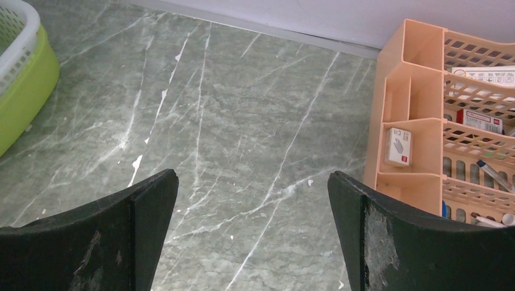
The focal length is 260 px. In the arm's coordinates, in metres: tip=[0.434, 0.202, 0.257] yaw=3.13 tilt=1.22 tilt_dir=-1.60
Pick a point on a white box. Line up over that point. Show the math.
White box: pixel (398, 153)
Going straight down, the gripper lands at: (246, 216)
Error right in the image ~ 0.219 m
Error up in the image ~ 0.088 m
Image right, in the arm's axes = (cos(yaw), sin(yaw)) = (cos(3.13), sin(3.13)) = (-1.000, 0.012)
Image up, in the arm's axes = (-sin(yaw), cos(yaw)) = (-0.012, -1.000)
Move = error right * image right + error up * image up = 0.219 * (-1.000, 0.012) + 0.088 * (-0.012, -1.000) = (-0.220, -0.085) m
New position = tip + move = (0.434, 0.202) + (-0.220, -0.085) = (0.214, 0.117) m
Distance to move = sqrt((-0.220)**2 + (-0.085)**2) = 0.236 m
Lined up to begin with (within 0.02 m)? 0.236 >= 0.02, so no
